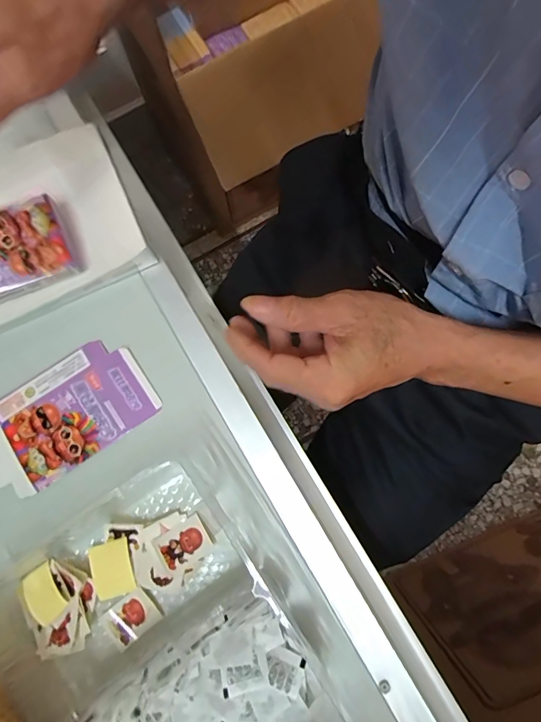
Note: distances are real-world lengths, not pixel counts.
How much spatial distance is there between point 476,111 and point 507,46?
41mm

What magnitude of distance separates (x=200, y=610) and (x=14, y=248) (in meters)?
0.319

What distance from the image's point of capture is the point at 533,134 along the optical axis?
0.180 metres

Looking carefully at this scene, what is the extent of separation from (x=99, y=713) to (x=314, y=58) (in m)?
0.816

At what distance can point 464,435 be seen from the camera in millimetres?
391

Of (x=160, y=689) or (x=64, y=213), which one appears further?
(x=64, y=213)

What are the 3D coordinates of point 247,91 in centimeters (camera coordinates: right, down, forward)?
(-3.6, -41.8, 63.3)

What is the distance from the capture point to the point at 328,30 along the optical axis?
623mm

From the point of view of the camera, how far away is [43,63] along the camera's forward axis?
239 mm

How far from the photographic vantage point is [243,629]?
0.281 meters

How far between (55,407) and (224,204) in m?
0.901

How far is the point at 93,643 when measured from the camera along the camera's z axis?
12.28 inches

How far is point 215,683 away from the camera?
0.274 m

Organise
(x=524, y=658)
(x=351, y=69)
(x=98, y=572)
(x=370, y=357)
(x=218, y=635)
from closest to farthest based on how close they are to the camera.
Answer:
(x=370, y=357)
(x=218, y=635)
(x=98, y=572)
(x=524, y=658)
(x=351, y=69)

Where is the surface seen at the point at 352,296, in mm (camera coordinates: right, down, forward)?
(53, -42, 265)

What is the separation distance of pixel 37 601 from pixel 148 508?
3.97 inches

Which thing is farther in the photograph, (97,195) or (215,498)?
(97,195)

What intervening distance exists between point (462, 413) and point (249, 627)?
10.05 inches

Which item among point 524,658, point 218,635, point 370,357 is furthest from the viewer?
point 524,658

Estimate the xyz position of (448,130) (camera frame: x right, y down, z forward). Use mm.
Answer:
(98, -126, 224)

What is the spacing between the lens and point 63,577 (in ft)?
1.009

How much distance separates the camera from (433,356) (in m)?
0.267

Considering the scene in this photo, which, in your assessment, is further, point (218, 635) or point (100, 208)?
point (100, 208)
